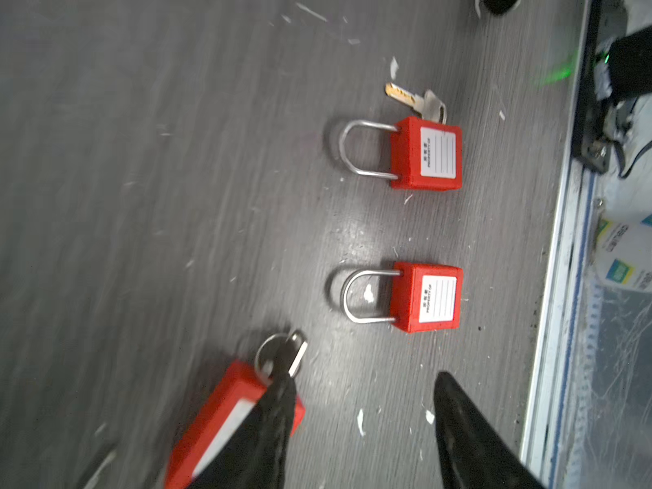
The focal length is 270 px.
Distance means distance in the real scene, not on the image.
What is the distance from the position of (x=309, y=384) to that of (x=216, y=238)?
9.0cm

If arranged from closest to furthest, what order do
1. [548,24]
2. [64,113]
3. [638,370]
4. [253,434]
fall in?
[253,434]
[64,113]
[548,24]
[638,370]

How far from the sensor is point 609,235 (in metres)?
0.260

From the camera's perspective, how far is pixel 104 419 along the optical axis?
12.7 cm

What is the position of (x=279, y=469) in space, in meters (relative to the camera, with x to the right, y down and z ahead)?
(-0.013, 0.063, 0.087)

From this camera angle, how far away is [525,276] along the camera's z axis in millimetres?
236

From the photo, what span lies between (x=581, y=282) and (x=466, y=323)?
0.182 meters

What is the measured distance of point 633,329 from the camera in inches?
13.05

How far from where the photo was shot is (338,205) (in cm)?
16.0

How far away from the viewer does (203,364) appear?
0.140 metres

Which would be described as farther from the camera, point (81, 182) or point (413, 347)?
point (413, 347)

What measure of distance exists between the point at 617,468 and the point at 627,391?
0.093 metres

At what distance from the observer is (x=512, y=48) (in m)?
0.213

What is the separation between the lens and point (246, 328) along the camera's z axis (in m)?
0.146

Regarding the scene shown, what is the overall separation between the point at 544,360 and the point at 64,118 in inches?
15.09

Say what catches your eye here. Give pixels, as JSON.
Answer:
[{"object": "key ring", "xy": [277, 355]}]

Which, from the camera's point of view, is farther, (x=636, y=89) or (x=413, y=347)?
(x=636, y=89)

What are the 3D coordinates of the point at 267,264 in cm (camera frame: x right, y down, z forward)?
(-2.9, 0.9, 14.7)
